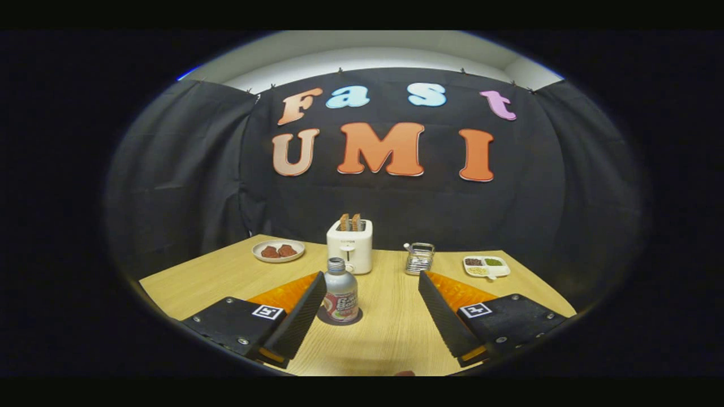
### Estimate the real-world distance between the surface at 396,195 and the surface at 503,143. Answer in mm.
620

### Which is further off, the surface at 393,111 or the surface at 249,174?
surface at 249,174

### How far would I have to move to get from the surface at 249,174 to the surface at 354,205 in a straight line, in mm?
650

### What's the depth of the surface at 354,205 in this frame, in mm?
821

